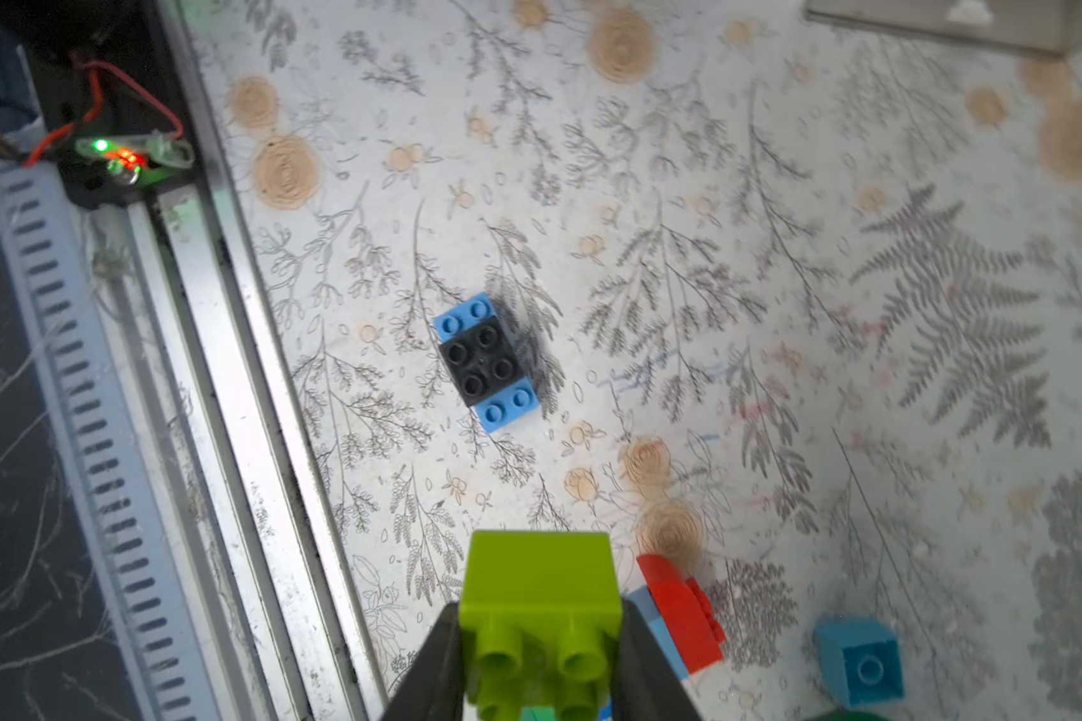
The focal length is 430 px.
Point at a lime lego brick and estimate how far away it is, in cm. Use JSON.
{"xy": [542, 598], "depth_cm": 8.5}
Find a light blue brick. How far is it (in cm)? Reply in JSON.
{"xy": [859, 648], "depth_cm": 22.5}
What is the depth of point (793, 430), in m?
0.244
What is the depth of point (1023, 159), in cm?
24.4
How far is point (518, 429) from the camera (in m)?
0.244
